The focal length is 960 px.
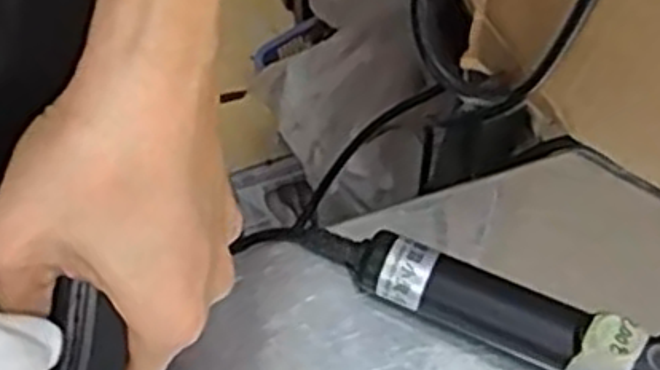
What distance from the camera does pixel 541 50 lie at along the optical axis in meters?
0.437

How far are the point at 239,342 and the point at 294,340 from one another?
2.5 centimetres

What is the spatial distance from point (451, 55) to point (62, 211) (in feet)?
1.750

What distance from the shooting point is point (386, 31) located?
925mm

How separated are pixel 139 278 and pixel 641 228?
12.01 inches

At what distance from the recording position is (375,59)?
0.885 metres

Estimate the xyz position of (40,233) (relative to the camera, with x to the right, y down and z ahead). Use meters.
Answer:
(-0.079, 0.013, 0.262)

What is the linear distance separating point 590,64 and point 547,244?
14.2 cm

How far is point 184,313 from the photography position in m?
0.282

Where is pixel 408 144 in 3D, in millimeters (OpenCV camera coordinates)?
(69, -35, 843)

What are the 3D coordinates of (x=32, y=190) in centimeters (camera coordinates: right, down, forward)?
(-8.1, 0.2, 26.2)

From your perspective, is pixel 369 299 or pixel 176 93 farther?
pixel 369 299

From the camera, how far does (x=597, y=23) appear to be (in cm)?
39.2

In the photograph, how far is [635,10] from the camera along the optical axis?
0.376 m

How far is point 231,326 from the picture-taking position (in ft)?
1.457

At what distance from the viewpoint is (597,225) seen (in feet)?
1.657

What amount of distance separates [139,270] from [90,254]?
0.047 ft

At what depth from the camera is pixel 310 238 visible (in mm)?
453

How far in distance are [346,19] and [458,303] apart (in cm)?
56.4
